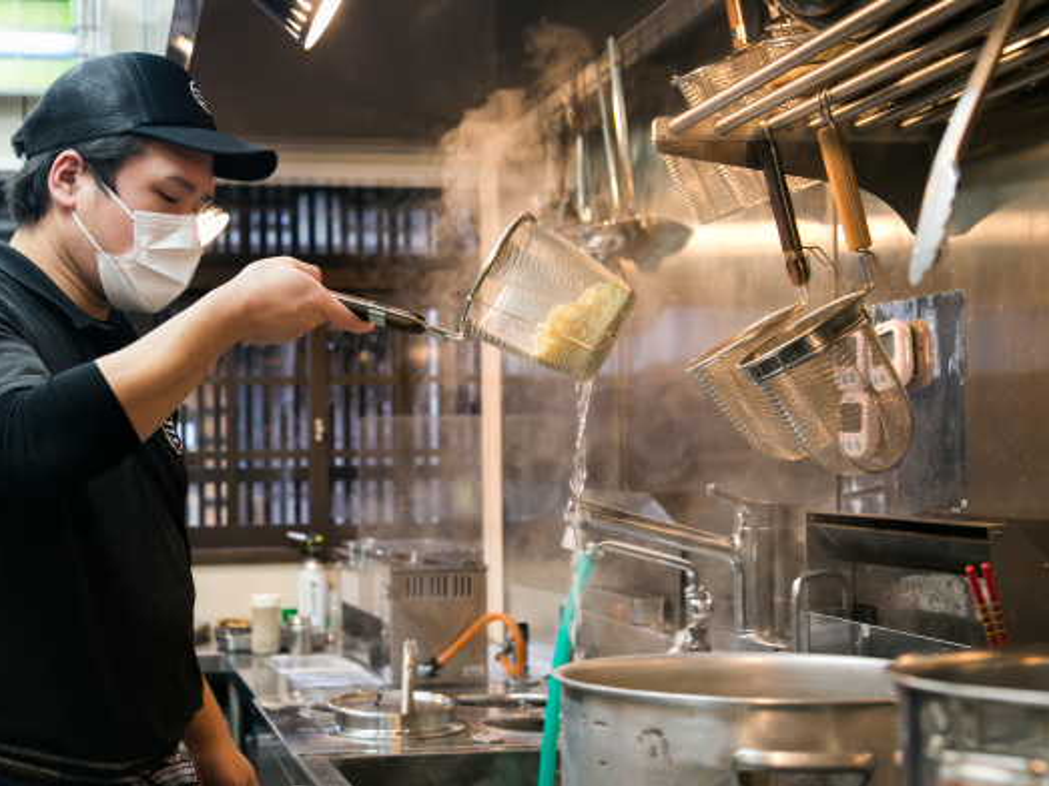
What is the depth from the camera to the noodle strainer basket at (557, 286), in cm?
181.5
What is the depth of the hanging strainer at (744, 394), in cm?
165.1
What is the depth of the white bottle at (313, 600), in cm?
443.0
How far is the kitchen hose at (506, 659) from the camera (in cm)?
329.4
